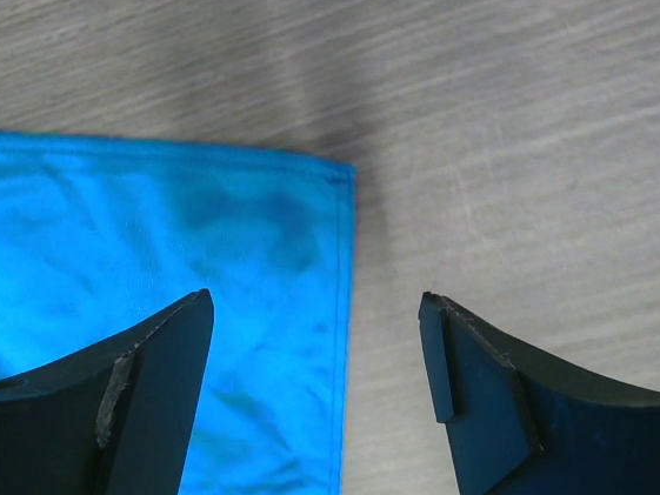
- closer to camera (the spot at pixel <310, 410> vs the spot at pixel <5, 75>): The spot at pixel <5, 75>
- the spot at pixel <197, 172> depth: 6.9 inches
- lens-to-spot at pixel <607, 114> distance: 6.7 inches
- the spot at pixel <442, 285> distance from lens: 7.6 inches
